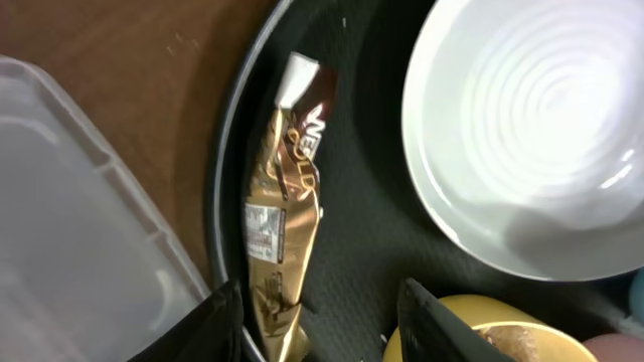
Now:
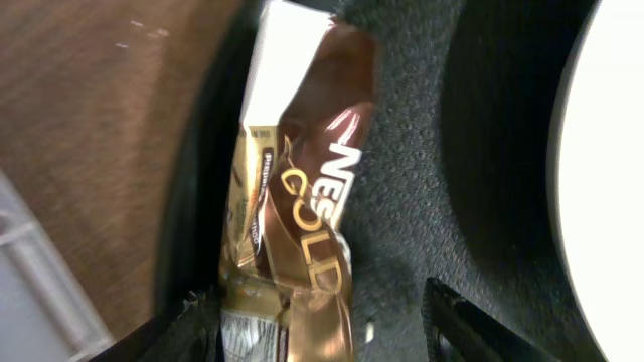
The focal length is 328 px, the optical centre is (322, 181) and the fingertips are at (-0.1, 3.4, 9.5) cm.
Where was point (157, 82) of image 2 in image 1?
[193, 75]
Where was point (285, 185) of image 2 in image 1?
[289, 137]
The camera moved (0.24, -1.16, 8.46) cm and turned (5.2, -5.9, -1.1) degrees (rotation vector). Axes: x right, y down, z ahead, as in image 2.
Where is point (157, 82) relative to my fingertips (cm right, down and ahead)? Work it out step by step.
Match in image 1: (193, 75)
Lens distortion: small
Corrected for the turn = (193, 75) rotated by (-5.2, 5.9, 1.1) degrees = (235, 108)
Disparity in x = 235 - 157 = 78 px
Pixels from centre = 235 - 322 = -87 px
Depth = (focal length * move right - pixels from centre * move ahead) / disparity = (328 * 0.24 - (-87) * 8.46) / 78 = (78.72 - (-736.02)) / 78 = 814.74 / 78 = 10.4 cm
Right of the camera = (x - centre x) * depth / focal length = (157 - 322) * 10.4 / 328 = -5.2 cm
Down from the camera = (y - centre y) * depth / focal length = (82 - 181) * 10.4 / 328 = -3.1 cm
Offset = (right, down, depth) - fingertips = (-5.2, -3.1, 10.4) - (-0.1, 3.4, 9.5) = (-5.1, -6.5, 0.9) cm
Between the fingers? no
